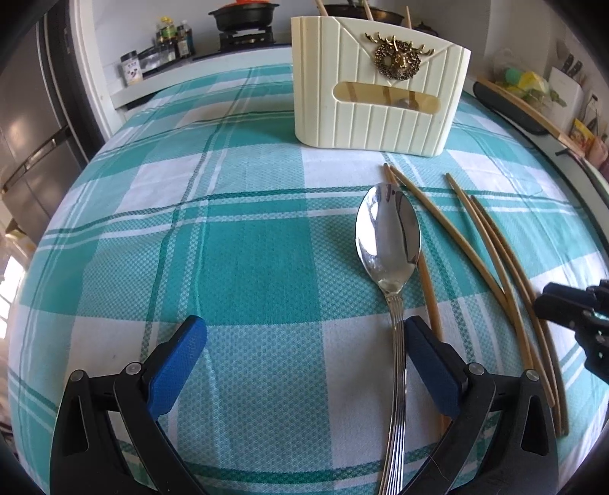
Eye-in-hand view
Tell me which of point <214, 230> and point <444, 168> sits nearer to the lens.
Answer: point <214, 230>
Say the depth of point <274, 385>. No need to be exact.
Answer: 9 centimeters
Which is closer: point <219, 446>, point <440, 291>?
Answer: point <219, 446>
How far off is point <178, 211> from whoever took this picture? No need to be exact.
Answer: 16 centimeters
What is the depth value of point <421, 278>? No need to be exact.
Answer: 12 centimeters
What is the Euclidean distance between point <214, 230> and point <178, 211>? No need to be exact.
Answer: 4 centimeters
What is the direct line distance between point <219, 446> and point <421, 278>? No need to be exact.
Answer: 14 centimeters
